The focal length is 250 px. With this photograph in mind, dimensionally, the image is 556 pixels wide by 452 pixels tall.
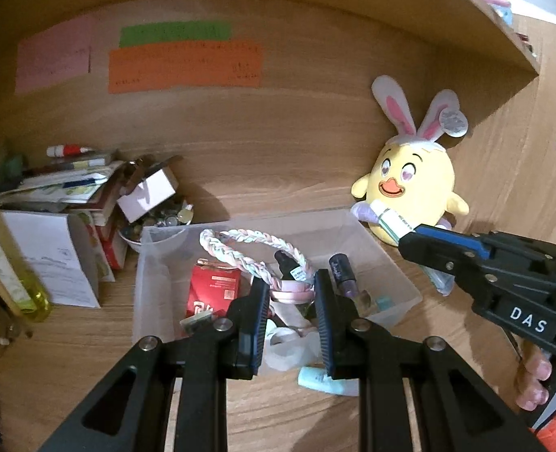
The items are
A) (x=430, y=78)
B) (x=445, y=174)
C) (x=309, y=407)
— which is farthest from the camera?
(x=430, y=78)

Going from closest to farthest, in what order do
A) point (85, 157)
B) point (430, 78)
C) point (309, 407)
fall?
point (309, 407) < point (85, 157) < point (430, 78)

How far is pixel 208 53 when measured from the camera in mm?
253

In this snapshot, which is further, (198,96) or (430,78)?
(430,78)

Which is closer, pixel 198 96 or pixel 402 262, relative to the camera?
pixel 198 96

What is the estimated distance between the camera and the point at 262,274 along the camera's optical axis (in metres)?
0.12

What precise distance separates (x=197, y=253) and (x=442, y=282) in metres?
0.26

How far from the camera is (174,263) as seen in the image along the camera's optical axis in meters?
0.29

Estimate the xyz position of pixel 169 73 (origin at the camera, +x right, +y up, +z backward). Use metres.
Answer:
(-0.142, 0.192, -0.252)

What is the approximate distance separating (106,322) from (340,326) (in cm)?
27.8

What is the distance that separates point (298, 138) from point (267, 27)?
0.579 ft

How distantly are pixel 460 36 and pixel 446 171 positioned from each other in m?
0.21

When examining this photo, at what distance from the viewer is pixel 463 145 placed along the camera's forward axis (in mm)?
315

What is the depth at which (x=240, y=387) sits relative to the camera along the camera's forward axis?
0.20 metres

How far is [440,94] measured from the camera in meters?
0.31

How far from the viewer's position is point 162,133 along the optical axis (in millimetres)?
297

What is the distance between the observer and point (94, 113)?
243 mm

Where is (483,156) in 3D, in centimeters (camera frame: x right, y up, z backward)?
(32.3, 10.7, -28.2)

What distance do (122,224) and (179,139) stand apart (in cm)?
13.8

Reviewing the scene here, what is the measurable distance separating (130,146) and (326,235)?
0.30 metres

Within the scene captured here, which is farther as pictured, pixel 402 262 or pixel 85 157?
pixel 402 262

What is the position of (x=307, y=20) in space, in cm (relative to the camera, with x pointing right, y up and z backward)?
(3.6, 28.0, -25.4)

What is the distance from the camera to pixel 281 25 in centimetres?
25.2
